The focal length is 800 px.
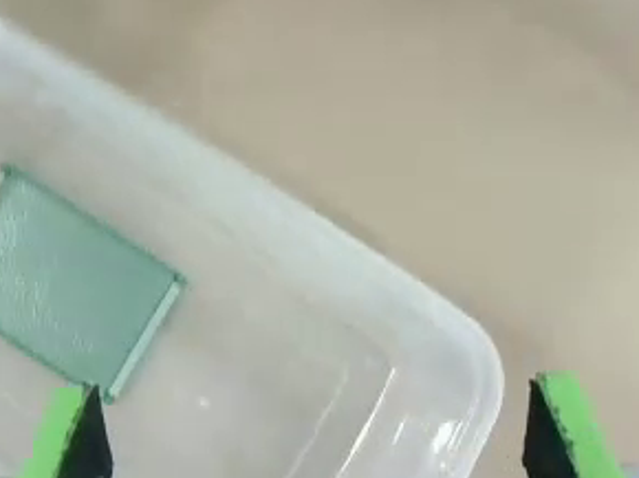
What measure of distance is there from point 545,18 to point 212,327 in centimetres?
26.7

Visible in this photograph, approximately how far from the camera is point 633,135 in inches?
18.22

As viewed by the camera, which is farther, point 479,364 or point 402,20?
point 402,20

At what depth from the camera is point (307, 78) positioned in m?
0.436

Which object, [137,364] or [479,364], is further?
[137,364]

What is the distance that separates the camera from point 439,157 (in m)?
0.445

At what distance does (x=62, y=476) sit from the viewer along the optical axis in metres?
0.118

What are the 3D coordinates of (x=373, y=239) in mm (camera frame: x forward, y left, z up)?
(438, -30, 0)

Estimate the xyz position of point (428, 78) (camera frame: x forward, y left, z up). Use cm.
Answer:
(44.6, -6.3, 9.1)

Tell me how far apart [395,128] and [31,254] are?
0.213 meters

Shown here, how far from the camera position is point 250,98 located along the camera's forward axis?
0.432m

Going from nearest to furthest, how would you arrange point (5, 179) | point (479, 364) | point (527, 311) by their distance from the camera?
point (479, 364), point (5, 179), point (527, 311)

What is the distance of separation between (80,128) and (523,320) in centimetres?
27.1

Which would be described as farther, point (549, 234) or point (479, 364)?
point (549, 234)

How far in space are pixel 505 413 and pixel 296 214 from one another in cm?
19.5

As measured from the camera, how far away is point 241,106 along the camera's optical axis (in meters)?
0.431

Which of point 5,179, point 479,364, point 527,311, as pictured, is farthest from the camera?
point 527,311

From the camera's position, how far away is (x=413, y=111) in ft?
1.456

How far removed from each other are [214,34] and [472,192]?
0.171 metres

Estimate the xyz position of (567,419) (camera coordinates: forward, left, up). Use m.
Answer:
(0.128, -0.042, -0.031)

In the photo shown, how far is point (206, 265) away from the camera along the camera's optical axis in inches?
16.75

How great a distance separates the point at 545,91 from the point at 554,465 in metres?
0.364

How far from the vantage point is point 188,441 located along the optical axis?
422 millimetres
